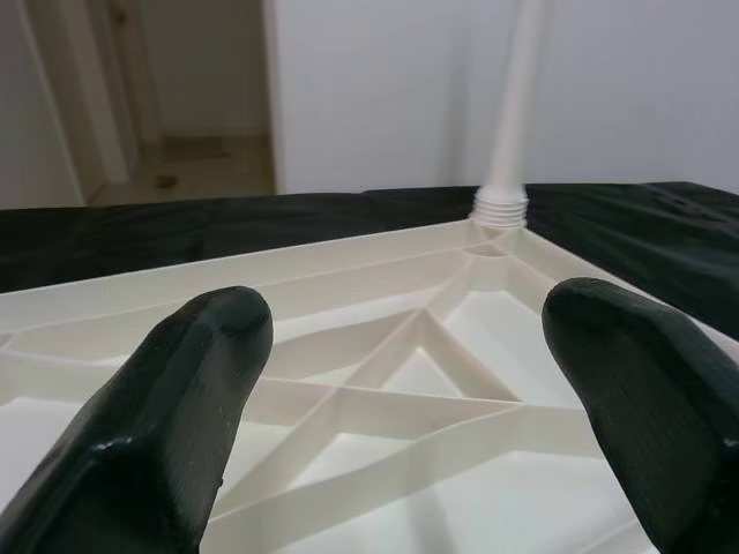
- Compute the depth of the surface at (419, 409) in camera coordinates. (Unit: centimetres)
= 23.0
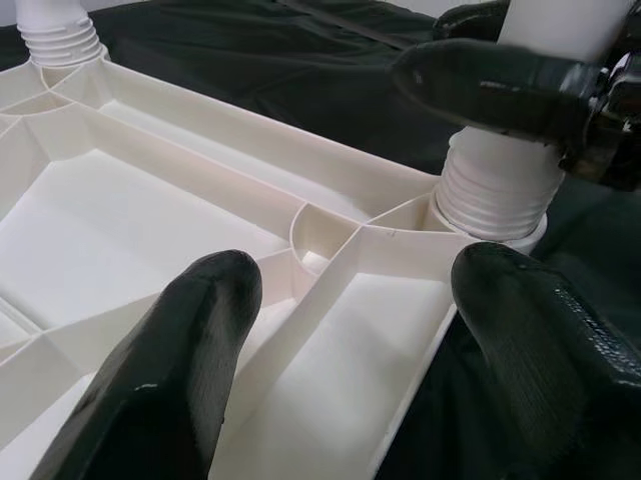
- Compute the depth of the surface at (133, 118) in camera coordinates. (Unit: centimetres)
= 28.8
